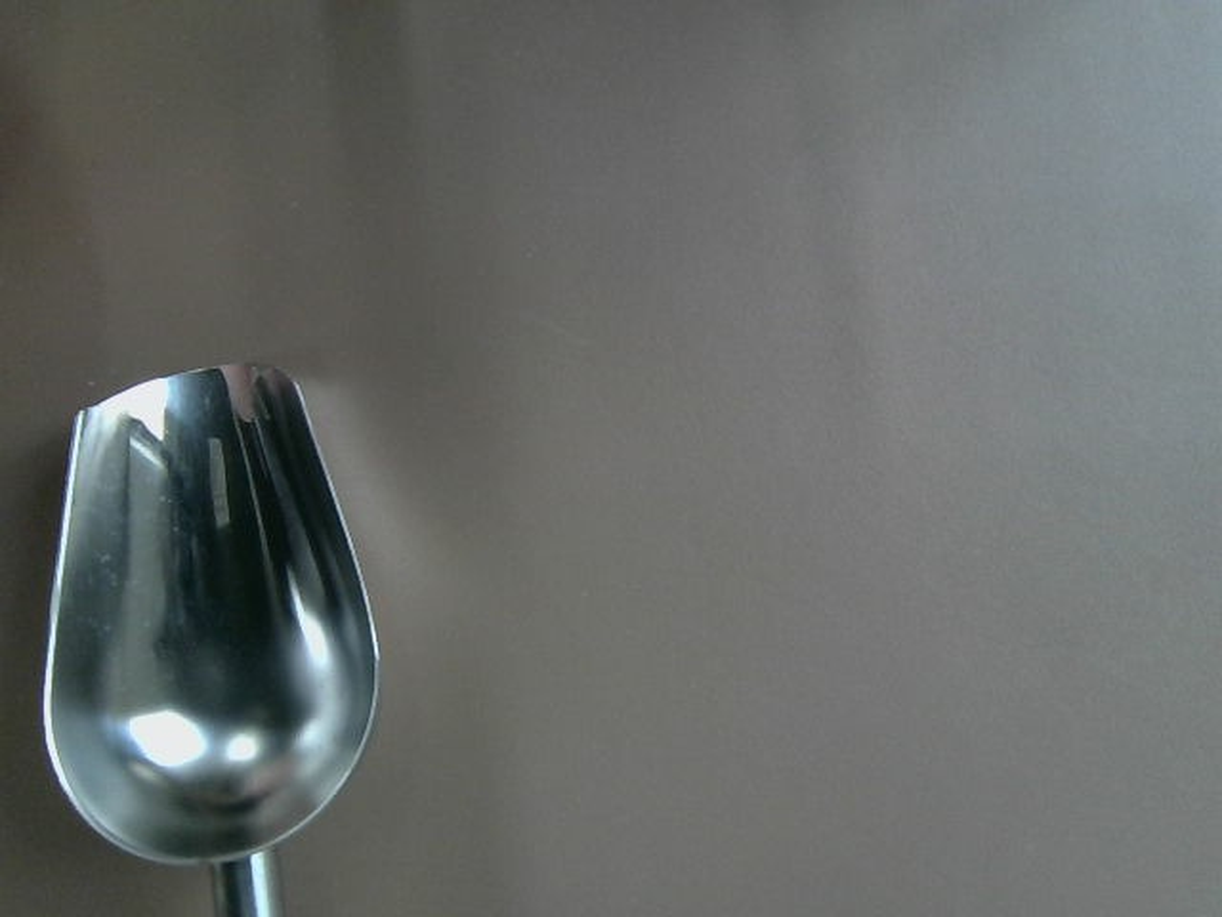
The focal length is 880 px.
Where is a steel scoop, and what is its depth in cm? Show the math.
Position in the image: (209, 623)
Endpoints: (197, 862), (235, 365)
Size in the image = √((235 - 197)² + (862 - 365)²) = 498 px
True size ≈ 14.5 cm
Distance = focal length · true size / size in the image = 880 · 14.5 / 498 = 25.6 cm
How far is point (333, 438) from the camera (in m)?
0.288
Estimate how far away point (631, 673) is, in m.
0.291
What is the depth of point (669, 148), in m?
0.288
